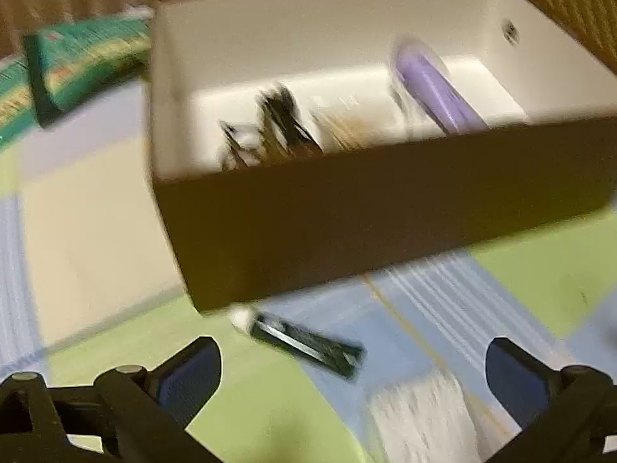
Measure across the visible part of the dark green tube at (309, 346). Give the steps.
Real span ~ 8.6 cm
Edges: (229, 320), (362, 364)
Span in pixels = sqrt((362 - 229)**2 + (364 - 320)**2) = 140 px
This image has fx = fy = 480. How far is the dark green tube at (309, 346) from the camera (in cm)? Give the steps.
Distance from the camera = focal length * real span / span in pixels = 480 * 8.6 / 140 = 29.5 cm
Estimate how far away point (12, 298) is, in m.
0.280
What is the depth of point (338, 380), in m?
0.271
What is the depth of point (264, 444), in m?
0.242
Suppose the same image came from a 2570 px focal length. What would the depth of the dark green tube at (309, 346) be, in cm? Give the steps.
Distance from the camera = focal length * real span / span in pixels = 2570 * 8.6 / 140 = 157.9 cm
